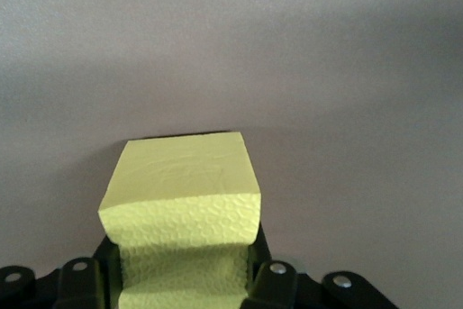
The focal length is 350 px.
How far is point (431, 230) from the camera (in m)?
0.22
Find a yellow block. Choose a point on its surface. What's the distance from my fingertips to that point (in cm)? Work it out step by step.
Where the fingertips would meet: at (188, 247), depth ≈ 16.4 cm
Yellow block: at (180, 208), depth ≈ 12.7 cm
Ahead = object depth - fingertip depth = 12.7 - 16.4 = -3.7 cm
Right of the fingertips ≈ 0.0 cm
Down from the fingertips ≈ -2.8 cm
Total distance = sqrt(ahead^2 + right^2 + down^2) = sqrt((-3.7)^2 + 0.0^2 + (-2.8)^2) = 4.6 cm
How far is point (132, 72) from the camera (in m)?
0.18
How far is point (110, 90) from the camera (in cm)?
18.2
